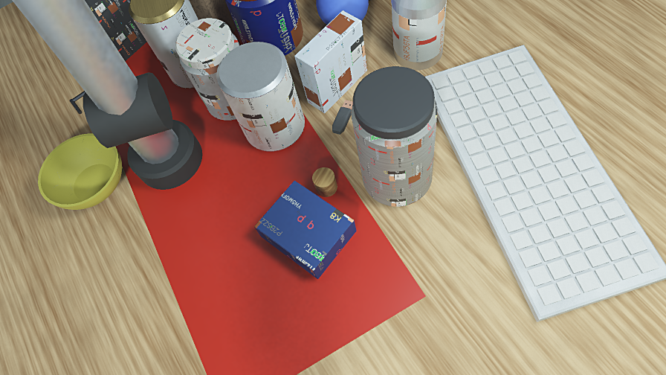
Q: What's the distance from my viewpoint to the keyboard at x=541, y=186? A rough figure will do.
A: It's 529 mm away.
Q: Okay, the jar at x=205, y=60 versus the spot at x=119, y=15: which one's closer to the camera?
A: The jar at x=205, y=60, by the look of it.
Q: Need depth of the spot at x=293, y=310 from the camera. A rough figure will do.
A: Its depth is about 518 mm.
Q: What distance is the can at x=262, y=95 from the camera at? A rough figure will do.
A: Looks like 514 mm.
